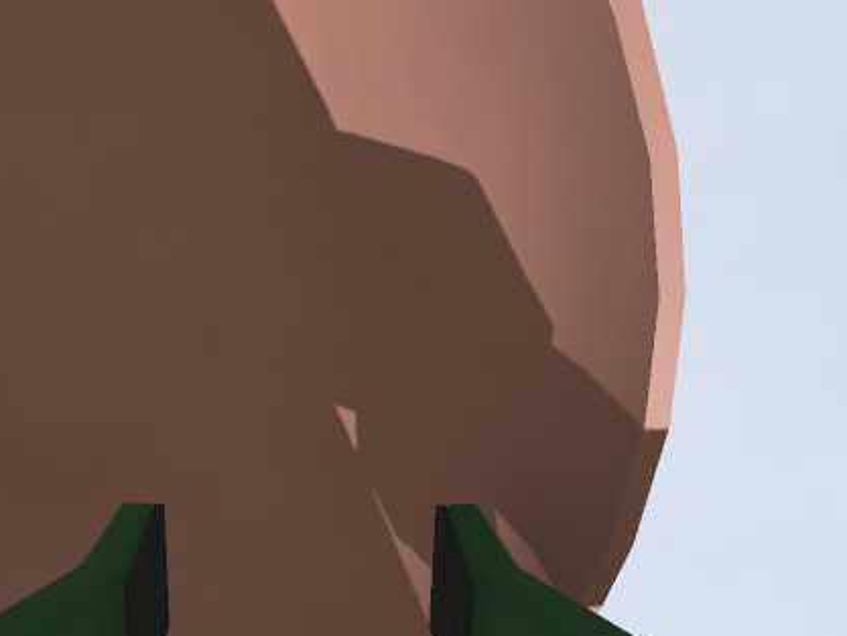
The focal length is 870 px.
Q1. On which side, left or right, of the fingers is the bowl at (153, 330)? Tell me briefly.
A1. Left, I think.

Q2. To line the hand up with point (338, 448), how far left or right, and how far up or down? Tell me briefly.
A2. Needs 6mm right and 6mm up to point at point (338, 448).

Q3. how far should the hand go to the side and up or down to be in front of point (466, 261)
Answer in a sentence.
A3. Move 24mm right and 40mm up to align with point (466, 261).

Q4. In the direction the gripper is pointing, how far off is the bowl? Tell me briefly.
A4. 36mm.

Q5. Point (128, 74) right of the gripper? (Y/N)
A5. N.

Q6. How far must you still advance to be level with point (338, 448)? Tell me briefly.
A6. Close to 28mm.

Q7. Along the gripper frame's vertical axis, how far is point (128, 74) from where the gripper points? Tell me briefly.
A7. 66mm up.

